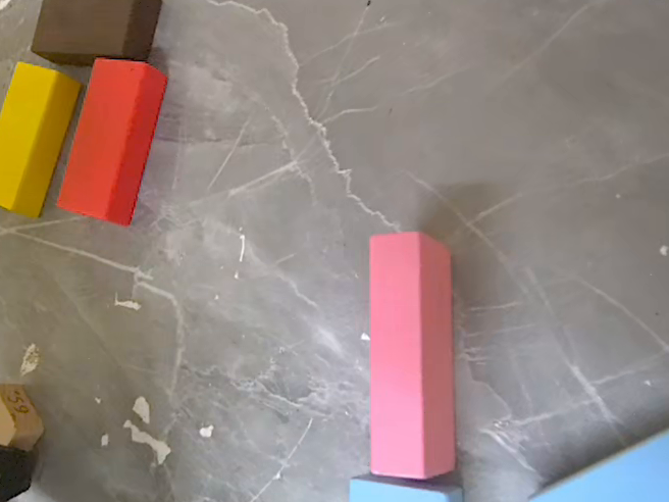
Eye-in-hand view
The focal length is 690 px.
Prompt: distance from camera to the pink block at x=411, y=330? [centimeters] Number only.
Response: 18.3

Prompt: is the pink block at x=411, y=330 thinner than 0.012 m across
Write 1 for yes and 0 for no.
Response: 0

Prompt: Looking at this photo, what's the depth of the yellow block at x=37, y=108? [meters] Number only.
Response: 0.299

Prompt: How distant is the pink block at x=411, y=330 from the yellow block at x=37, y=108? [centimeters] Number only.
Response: 19.2

